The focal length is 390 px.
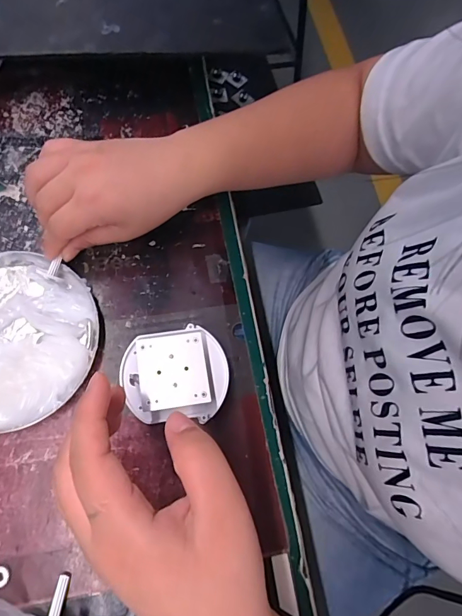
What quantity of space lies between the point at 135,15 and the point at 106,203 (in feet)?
0.658

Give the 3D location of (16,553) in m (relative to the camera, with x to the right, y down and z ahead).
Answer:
(-0.134, 0.152, 0.236)

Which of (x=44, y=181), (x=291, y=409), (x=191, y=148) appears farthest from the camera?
(x=291, y=409)

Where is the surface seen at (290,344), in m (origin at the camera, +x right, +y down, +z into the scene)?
(0.065, 0.040, 0.452)

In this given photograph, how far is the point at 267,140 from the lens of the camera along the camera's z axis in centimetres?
29.9

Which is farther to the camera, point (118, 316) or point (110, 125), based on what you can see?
point (110, 125)

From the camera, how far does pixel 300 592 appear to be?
25.6cm

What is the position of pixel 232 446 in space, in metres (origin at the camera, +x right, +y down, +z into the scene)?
(0.000, 0.095, 0.275)

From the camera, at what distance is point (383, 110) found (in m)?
0.294

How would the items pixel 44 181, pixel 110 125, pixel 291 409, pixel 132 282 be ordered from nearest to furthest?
pixel 44 181 → pixel 132 282 → pixel 110 125 → pixel 291 409

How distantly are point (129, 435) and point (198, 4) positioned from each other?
1.233ft

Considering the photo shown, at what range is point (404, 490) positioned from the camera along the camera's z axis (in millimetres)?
264

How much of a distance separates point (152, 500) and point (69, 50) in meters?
0.346

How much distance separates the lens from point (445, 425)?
243 millimetres

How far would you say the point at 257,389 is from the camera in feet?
0.953

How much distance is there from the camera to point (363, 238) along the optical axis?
31.5cm

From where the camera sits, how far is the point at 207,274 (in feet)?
1.019

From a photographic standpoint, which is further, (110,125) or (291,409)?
(291,409)

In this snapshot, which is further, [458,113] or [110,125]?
[110,125]

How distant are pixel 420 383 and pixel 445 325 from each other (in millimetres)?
39

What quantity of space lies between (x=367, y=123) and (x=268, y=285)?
248mm

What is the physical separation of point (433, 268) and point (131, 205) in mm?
193

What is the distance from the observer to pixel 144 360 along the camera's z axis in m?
0.242
